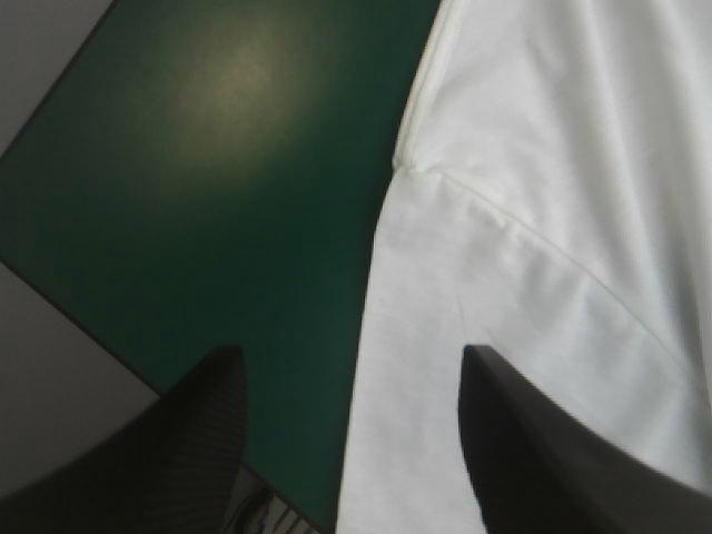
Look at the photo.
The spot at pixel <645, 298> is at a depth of 0.229 metres.
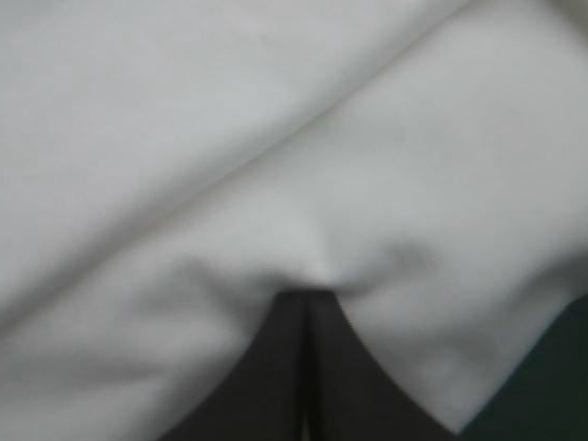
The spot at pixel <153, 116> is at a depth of 0.113 metres.
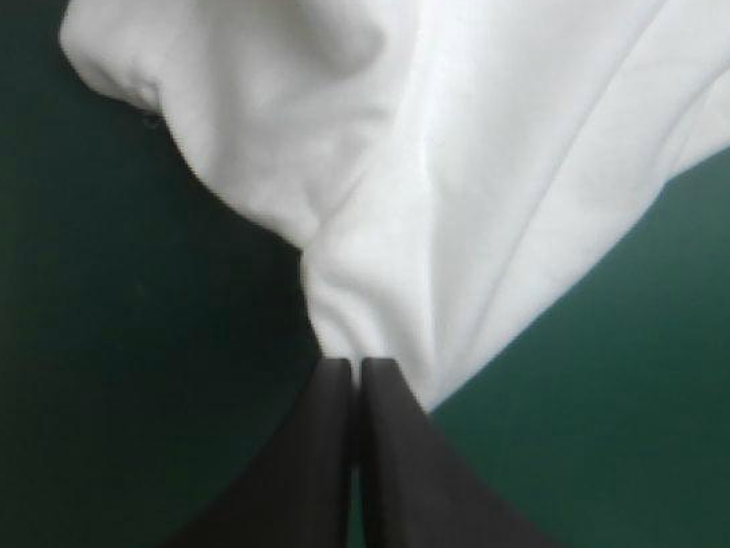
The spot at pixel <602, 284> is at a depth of 0.185 metres.
